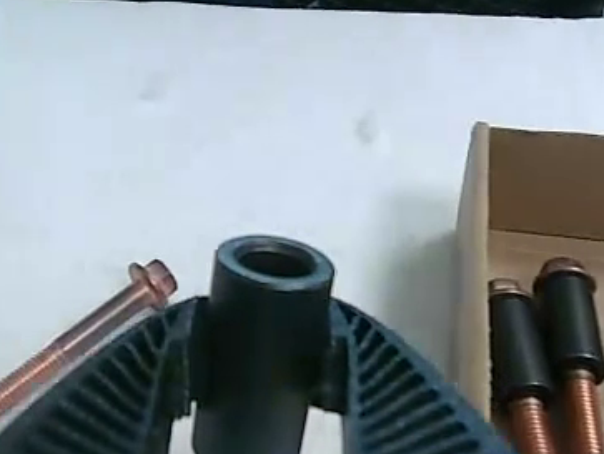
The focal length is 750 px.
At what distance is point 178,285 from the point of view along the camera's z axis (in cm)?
29.5

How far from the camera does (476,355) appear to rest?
21.5cm

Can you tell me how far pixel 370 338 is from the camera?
12.2cm

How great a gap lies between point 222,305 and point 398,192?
0.224m

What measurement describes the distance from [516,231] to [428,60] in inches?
5.98

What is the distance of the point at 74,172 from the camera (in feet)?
1.163

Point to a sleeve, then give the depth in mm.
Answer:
(268, 365), 126 mm

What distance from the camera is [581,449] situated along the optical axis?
0.241 metres

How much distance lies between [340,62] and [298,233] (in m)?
0.154

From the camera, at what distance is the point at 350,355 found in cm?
11.9

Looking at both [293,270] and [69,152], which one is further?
[69,152]

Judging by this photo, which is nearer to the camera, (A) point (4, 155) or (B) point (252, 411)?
(B) point (252, 411)

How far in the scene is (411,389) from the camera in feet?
0.355

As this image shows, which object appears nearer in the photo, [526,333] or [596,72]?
[526,333]

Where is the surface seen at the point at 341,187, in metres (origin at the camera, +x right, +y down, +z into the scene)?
(0.018, -0.018, 0.343)

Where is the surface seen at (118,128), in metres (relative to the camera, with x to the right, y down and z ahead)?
(-0.094, -0.051, 0.382)

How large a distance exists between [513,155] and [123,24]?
0.290m

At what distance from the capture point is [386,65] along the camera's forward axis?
0.431m
